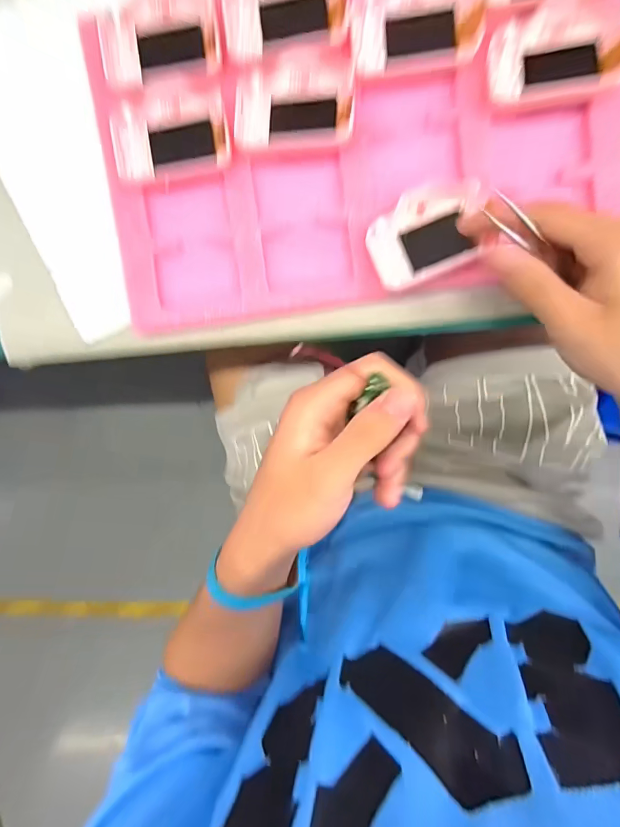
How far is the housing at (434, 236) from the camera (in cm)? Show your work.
Endpoints: (366, 247), (488, 194)
True size ≈ 9.5 cm
Size in the image = √((488 - 366)² + (247 - 194)²) = 133 px
Focal length ≈ 410 px
Distance from the camera = focal length · true size / size in the image = 410 · 9.5 / 133 = 29.3 cm
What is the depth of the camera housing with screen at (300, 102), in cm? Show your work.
Endpoints: (234, 112), (353, 98)
True size ≈ 8.4 cm
Size in the image = √((353 - 234)² + (112 - 98)²) = 120 px
Distance from the camera = focal length · true size / size in the image = 410 · 8.4 / 120 = 28.7 cm
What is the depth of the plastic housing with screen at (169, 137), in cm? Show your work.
Endpoints: (112, 146), (227, 127)
True size ≈ 8.4 cm
Size in the image = √((227 - 112)² + (146 - 127)²) = 117 px
Distance from the camera = focal length · true size / size in the image = 410 · 8.4 / 117 = 29.4 cm
